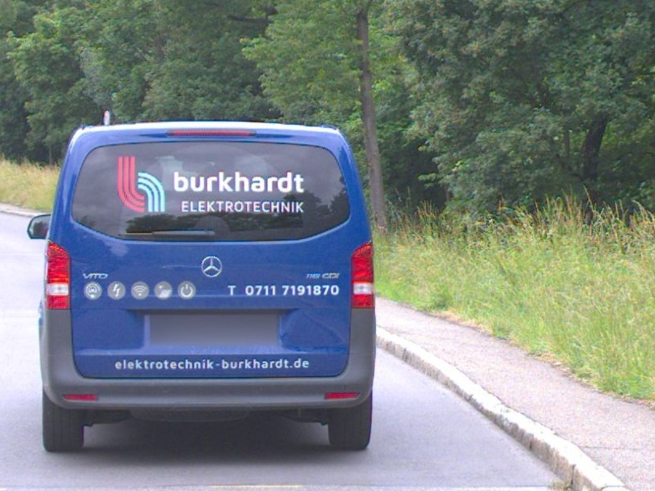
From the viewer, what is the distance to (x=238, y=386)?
1448 centimetres

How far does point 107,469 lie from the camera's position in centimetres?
1454

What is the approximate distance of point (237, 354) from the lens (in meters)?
14.5

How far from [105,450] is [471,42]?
2631 cm

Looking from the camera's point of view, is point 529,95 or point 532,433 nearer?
point 532,433

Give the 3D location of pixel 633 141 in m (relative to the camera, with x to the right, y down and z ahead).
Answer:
(5.32, -1.79, 48.07)

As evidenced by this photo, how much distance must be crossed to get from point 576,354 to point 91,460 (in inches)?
331

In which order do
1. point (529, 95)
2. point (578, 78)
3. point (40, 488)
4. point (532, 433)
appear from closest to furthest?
point (40, 488), point (532, 433), point (578, 78), point (529, 95)

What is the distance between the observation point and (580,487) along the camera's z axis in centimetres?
1414

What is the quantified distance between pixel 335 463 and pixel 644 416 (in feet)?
10.2

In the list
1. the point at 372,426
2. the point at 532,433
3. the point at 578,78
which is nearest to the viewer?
the point at 372,426

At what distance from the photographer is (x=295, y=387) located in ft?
47.6

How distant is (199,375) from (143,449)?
1.16 meters

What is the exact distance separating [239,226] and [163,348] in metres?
0.75

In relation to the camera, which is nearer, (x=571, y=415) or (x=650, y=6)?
(x=571, y=415)

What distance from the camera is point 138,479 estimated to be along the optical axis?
14.4 meters

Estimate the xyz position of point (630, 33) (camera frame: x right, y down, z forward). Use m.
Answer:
(4.45, -3.09, 40.59)

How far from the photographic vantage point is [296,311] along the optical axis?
14566 mm

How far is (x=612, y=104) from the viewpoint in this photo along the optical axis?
132ft

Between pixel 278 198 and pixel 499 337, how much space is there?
1086 centimetres

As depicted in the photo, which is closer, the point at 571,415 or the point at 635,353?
the point at 571,415

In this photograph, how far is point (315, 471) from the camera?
14.5m

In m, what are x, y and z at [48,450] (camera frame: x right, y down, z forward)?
(-1.55, 1.13, 15.46)
